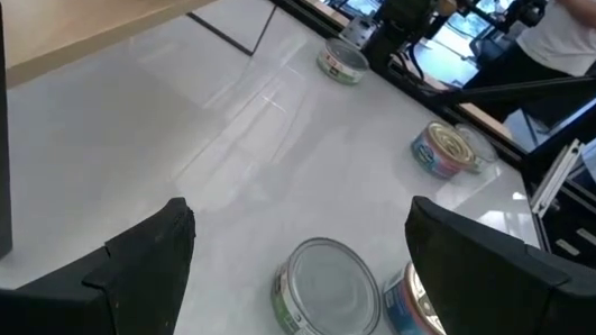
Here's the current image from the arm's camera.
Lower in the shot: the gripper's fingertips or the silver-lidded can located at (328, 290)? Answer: the silver-lidded can located at (328, 290)
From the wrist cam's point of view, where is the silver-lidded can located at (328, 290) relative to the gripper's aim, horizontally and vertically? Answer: 3.9 cm right, 14.6 cm down
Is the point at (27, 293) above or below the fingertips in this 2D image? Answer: below
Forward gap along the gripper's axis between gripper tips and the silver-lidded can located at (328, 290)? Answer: 13.9 cm
